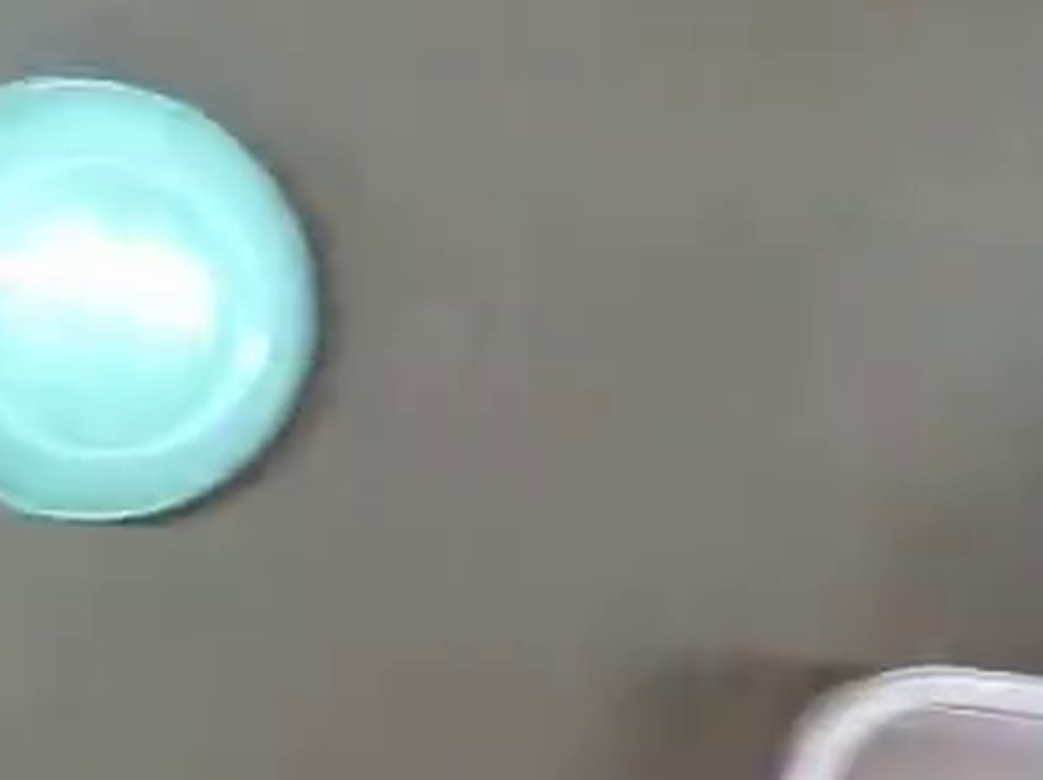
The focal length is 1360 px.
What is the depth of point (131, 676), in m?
0.651
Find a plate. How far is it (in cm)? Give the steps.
Position in the image: (85, 292)
Endpoints: (80, 78), (80, 519)
Apparent size = 519 - 78 = 441 px
True size ≈ 20.0 cm
Depth = focal length · true size / apparent size = 1360 · 20.0 / 441 = 61.7 cm
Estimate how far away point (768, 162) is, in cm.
66.7
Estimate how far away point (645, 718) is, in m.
0.678
